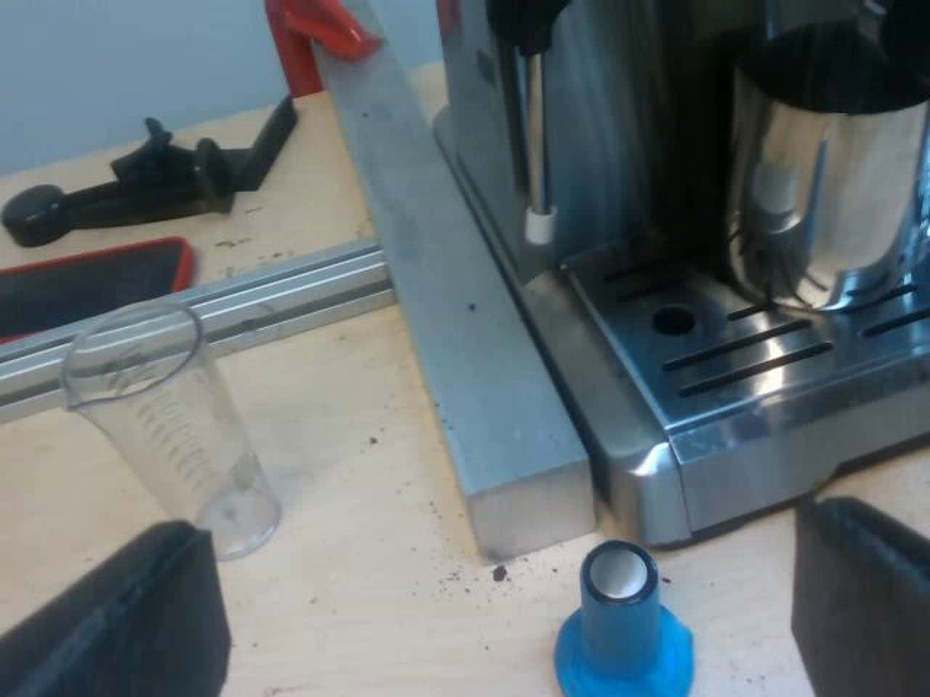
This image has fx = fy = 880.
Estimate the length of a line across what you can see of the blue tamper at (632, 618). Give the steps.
True span: about 4.1 cm
Edges: (567, 618), (679, 618)
Span in the image = 679 - 567 = 112 px
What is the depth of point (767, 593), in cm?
34.8
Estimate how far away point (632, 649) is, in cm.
29.8
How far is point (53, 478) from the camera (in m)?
0.448
